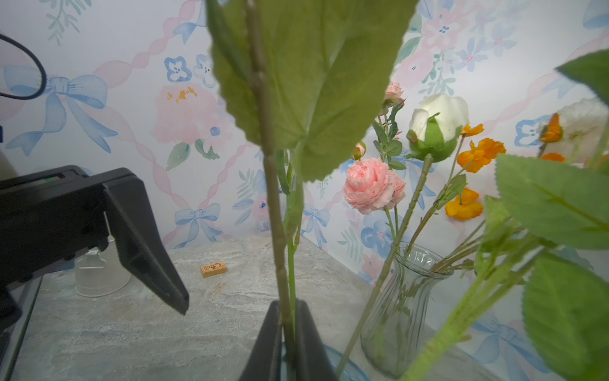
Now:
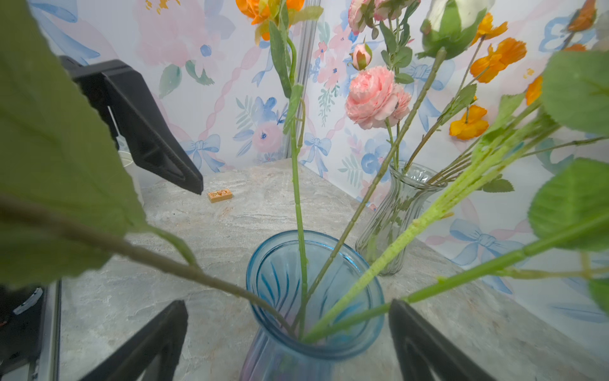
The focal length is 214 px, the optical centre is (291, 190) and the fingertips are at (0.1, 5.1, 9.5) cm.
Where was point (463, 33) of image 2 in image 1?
[446, 144]
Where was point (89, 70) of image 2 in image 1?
[90, 182]
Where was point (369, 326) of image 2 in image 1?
out of view
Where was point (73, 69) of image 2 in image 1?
[75, 180]
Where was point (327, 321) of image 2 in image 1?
out of view
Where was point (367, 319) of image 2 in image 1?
out of view
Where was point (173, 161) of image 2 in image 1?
[159, 275]
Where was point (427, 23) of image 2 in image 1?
[412, 133]
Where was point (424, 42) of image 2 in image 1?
[412, 147]
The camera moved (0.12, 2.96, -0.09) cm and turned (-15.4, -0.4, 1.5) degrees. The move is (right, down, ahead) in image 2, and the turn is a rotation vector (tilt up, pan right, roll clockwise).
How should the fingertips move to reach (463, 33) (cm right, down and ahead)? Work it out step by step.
Match in image 1: (446, 144)
Lens distortion: small, but non-square pixels can throw off triangulation
Estimated depth ≈ 18.2 cm
Right of the camera ≈ 14.8 cm
Down from the camera ≈ -12.5 cm
From the fingertips = (right, down, depth) - fingertips = (14.8, -12.5, 18.2) - (0.1, 5.1, 9.5) = (14.7, -17.6, 8.7) cm
Is that point where the fingertips would close? no
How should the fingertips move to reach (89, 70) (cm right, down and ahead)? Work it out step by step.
Match in image 1: (90, 182)
Lens distortion: small, but non-square pixels can throw off triangulation
Estimated depth ≈ 12.5 cm
Right of the camera ≈ -11.8 cm
Down from the camera ≈ -6.6 cm
From the fingertips = (right, down, depth) - fingertips = (-11.8, -6.6, 12.5) - (0.1, 5.1, 9.5) = (-11.9, -11.7, 3.0) cm
Is that point where the fingertips would close? no
